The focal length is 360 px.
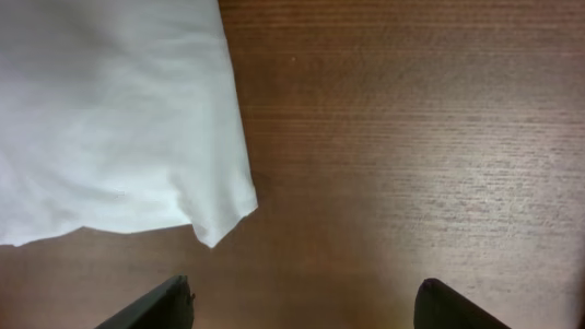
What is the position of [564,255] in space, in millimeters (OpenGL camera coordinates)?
(168, -56, -212)

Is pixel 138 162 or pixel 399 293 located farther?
pixel 399 293

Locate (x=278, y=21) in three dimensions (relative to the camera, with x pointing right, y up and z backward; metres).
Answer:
(-0.006, 0.066, -0.165)

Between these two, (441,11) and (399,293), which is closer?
(441,11)

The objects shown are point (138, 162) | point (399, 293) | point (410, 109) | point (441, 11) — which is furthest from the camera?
point (399, 293)

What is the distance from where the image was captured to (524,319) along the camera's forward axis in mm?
241

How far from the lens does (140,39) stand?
175mm

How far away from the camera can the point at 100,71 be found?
184 millimetres

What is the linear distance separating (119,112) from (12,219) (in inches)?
4.79

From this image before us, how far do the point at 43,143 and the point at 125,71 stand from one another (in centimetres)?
7.1

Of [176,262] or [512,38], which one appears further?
[176,262]

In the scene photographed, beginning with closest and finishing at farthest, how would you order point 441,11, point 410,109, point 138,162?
point 441,11, point 410,109, point 138,162

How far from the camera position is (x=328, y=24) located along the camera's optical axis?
0.16 meters

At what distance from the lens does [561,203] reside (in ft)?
0.64

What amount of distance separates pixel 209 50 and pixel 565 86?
0.567 feet

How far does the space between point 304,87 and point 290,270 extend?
0.410 feet

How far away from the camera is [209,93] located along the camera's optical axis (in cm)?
18.3

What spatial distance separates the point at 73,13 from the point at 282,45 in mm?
102

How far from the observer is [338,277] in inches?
9.33

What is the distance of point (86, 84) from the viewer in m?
0.19

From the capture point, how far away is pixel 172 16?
16.9 centimetres

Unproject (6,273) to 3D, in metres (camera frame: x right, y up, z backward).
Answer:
(-0.211, -0.081, -0.265)

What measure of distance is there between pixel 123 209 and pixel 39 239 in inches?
3.03
